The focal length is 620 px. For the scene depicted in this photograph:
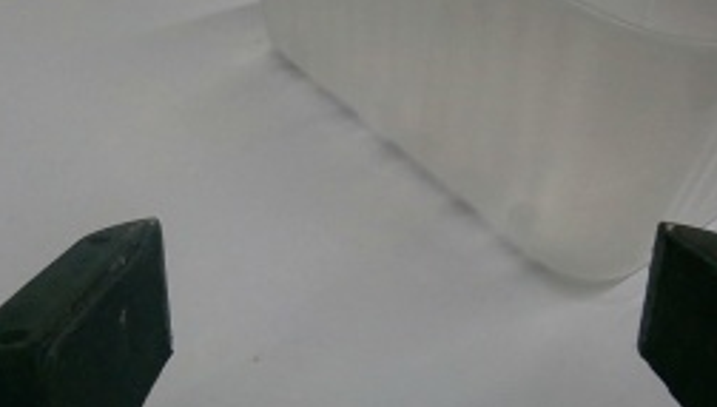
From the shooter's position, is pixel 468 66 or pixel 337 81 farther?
pixel 337 81

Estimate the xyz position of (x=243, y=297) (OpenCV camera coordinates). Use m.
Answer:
(-0.038, 0.031, 0.200)

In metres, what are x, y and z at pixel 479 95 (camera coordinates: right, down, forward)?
(0.038, -0.034, 0.198)

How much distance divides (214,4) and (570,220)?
0.842ft

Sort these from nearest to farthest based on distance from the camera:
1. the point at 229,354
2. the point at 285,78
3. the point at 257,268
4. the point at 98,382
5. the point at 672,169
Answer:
1. the point at 98,382
2. the point at 672,169
3. the point at 229,354
4. the point at 257,268
5. the point at 285,78

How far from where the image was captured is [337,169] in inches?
9.83

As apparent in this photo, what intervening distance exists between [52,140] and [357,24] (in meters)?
0.14

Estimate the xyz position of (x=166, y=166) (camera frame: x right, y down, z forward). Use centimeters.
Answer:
(-7.8, -1.5, 24.9)

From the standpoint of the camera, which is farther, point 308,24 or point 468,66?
point 308,24

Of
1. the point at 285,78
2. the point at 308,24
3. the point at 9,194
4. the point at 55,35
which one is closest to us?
the point at 9,194

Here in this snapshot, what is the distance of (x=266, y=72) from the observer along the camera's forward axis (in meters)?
0.30

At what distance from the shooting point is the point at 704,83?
145 mm

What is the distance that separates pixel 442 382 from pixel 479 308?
3.1 centimetres

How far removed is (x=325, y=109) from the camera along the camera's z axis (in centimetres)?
28.0

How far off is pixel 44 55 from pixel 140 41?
0.05 m

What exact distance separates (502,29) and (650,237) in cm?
7.6

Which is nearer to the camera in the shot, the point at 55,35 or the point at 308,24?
the point at 308,24

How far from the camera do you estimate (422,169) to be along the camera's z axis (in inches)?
9.83

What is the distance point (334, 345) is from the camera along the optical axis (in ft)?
0.61

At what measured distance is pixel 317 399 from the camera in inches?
6.79

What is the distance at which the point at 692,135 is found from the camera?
15.6 centimetres

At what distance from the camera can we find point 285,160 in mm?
253

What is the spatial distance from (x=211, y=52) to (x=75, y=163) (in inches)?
3.95
